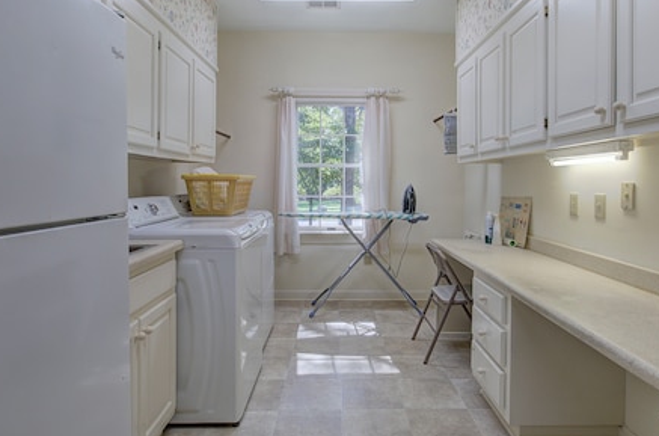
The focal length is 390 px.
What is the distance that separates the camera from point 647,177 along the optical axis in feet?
4.77

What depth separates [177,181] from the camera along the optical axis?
3.04m

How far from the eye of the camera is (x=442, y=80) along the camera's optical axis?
3.67 m

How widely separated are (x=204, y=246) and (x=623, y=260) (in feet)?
5.94

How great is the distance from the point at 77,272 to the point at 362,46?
136 inches

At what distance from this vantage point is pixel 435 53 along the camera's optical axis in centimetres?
365

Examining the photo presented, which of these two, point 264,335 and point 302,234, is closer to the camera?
point 264,335

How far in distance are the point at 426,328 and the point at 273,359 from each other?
1255 mm

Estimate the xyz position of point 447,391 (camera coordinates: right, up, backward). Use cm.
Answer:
(65, -95, -222)

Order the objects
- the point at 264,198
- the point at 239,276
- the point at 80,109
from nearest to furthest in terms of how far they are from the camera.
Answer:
the point at 80,109 → the point at 239,276 → the point at 264,198

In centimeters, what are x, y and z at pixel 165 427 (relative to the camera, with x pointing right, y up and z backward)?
(-73, -93, -186)

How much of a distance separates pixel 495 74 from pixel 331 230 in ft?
7.12

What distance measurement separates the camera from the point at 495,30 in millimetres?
2122

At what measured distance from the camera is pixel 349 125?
3815mm

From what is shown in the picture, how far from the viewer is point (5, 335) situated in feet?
2.01

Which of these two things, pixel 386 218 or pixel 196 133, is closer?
pixel 196 133

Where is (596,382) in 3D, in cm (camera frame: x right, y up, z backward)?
(116, -70, -171)

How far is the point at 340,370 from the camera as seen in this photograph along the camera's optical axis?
2492 millimetres

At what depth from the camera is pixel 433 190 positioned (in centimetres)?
379

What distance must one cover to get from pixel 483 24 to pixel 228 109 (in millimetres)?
2398

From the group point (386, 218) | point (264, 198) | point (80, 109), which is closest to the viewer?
point (80, 109)

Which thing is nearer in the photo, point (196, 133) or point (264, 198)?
point (196, 133)

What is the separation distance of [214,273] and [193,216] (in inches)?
38.2
